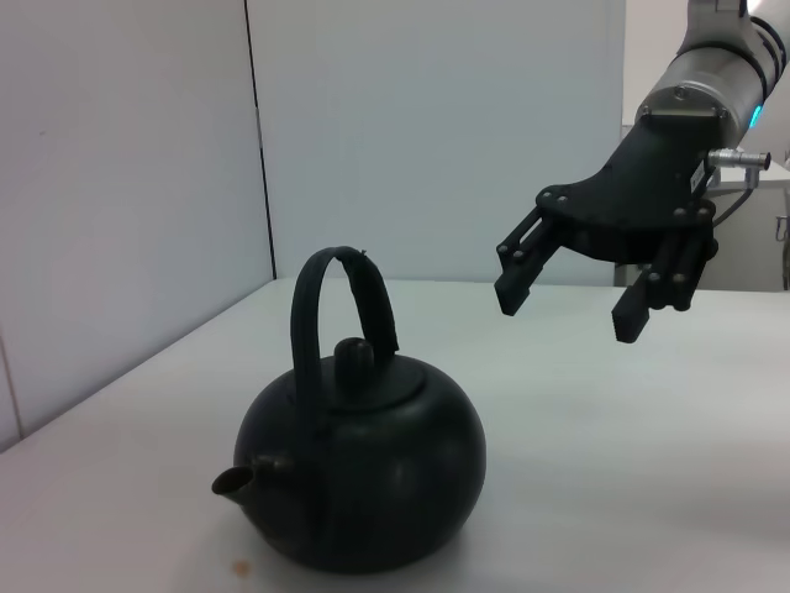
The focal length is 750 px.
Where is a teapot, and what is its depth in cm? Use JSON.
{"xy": [359, 475], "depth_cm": 35.0}
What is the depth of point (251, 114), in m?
0.84
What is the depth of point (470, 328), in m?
0.71
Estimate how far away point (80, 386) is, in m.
0.62
